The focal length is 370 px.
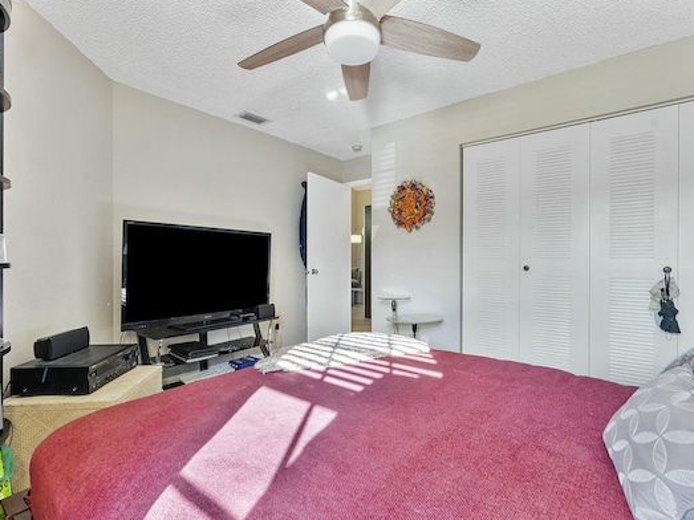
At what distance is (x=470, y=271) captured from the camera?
3.14 meters

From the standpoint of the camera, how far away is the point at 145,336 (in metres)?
2.89

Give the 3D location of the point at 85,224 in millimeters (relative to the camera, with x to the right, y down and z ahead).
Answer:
(-1769, -237, 2554)

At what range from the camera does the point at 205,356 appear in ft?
9.83

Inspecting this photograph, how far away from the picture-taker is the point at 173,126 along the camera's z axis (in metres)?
3.24

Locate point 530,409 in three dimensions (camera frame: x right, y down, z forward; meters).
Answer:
(0.60, 0.49, 1.20)

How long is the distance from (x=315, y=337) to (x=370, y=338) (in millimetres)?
2051

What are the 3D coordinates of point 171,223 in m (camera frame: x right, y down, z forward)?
(-1.46, -0.30, 3.14)

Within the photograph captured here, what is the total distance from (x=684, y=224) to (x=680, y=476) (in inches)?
88.8

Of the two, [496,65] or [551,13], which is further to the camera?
[496,65]

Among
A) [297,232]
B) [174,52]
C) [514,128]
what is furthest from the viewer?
[297,232]

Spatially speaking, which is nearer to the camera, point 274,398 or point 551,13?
point 274,398

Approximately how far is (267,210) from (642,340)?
11.1 ft

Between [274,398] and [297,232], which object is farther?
[297,232]

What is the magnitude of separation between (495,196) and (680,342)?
1.53 m

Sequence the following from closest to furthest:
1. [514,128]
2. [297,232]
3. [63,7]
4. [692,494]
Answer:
1. [692,494]
2. [63,7]
3. [514,128]
4. [297,232]

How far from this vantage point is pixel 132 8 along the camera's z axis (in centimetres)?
208

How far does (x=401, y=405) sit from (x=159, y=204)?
2771mm

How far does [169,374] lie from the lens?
3.12 metres

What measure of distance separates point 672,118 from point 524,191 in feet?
3.06

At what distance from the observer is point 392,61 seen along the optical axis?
8.58 ft

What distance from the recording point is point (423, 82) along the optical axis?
2905 millimetres

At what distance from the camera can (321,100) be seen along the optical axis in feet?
10.5
